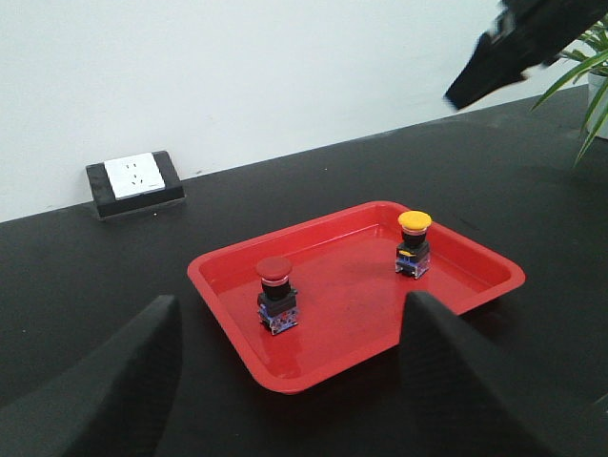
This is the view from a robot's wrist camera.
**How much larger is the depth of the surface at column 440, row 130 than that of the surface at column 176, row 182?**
around 27 cm

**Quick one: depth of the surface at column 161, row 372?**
around 10 cm

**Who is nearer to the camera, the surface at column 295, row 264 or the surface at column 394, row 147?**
the surface at column 295, row 264

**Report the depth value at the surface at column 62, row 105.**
around 79 cm

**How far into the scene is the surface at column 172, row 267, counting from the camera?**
around 65 cm

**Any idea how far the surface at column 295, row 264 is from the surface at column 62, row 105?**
around 50 cm

